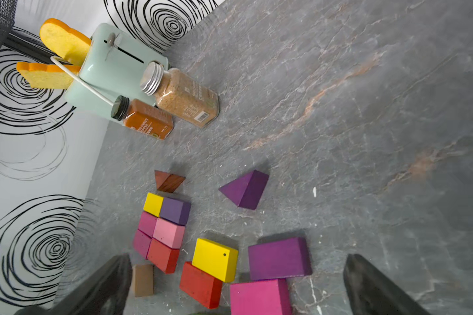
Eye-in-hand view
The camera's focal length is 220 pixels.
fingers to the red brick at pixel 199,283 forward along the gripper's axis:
9.9 centimeters
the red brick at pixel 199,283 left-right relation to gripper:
left
